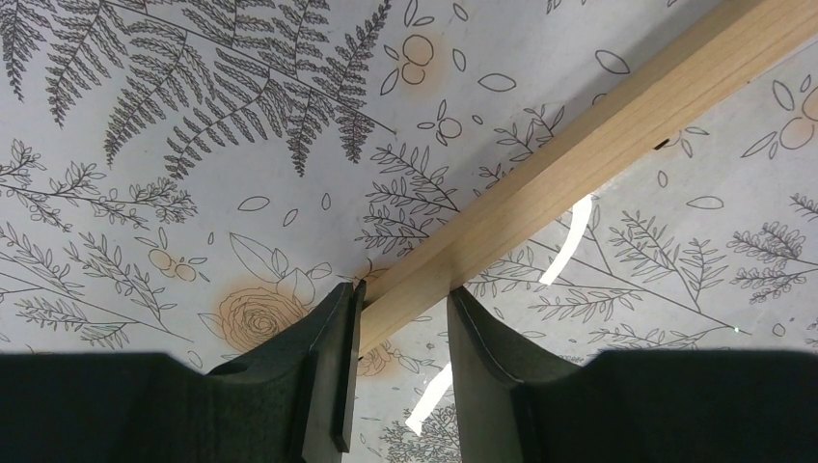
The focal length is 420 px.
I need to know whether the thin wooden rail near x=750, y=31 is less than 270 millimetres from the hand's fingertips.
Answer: Yes
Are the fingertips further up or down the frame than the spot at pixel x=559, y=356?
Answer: Up
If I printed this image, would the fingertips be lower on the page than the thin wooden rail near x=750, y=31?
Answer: Yes
